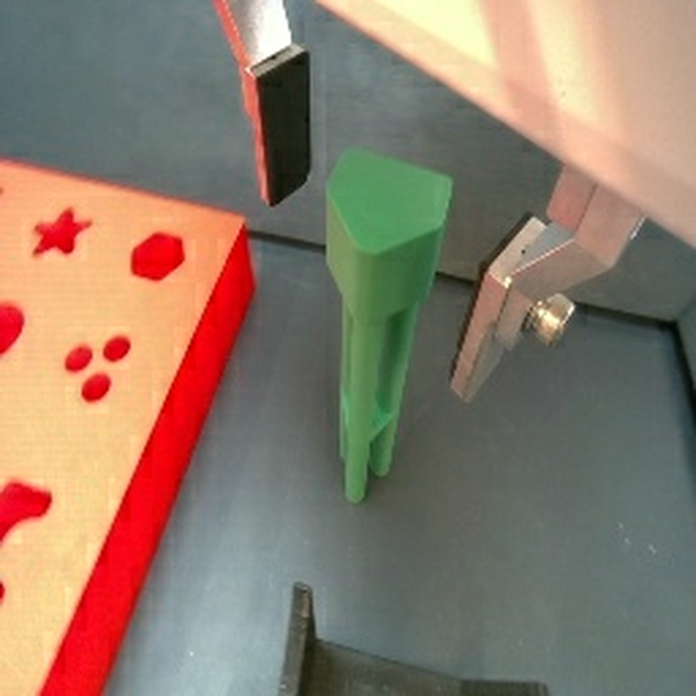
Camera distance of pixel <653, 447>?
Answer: About 26.7 cm.
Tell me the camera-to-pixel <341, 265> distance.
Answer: About 14.3 cm.
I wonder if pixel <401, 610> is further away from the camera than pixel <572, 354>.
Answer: No.
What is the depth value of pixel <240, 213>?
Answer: About 34.8 cm.
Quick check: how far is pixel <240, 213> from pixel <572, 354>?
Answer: About 26.6 cm.
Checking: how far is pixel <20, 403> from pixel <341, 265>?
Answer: About 18.7 cm.
